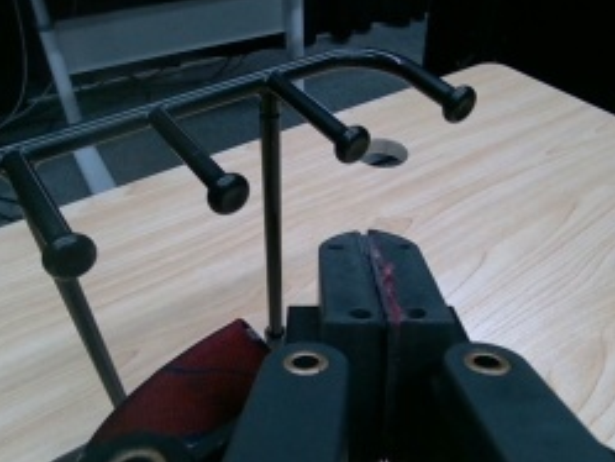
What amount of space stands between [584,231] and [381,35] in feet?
6.885

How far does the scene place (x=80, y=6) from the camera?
146.5cm

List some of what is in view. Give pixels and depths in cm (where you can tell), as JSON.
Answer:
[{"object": "red patterned cloth", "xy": [201, 384]}, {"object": "black rack", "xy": [159, 124], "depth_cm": 17.0}]

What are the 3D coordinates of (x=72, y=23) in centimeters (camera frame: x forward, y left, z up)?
(142.6, 61.7, 54.5)

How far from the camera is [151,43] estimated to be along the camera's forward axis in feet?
5.120

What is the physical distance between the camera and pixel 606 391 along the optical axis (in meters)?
0.309

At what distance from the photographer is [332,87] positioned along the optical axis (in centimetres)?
197.8

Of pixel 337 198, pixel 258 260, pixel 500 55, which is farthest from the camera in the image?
pixel 500 55

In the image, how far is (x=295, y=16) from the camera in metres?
1.703

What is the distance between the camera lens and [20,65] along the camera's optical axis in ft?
5.489

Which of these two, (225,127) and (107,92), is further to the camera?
(107,92)

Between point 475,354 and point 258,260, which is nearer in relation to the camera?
point 475,354

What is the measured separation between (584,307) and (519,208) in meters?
0.106

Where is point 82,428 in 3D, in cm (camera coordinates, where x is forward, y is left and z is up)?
(29.3, 12.4, -10.9)

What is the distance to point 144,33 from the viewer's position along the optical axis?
1535 millimetres

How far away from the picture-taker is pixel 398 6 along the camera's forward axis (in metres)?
2.330

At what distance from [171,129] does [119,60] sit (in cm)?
153.2

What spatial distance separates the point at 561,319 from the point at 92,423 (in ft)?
0.973
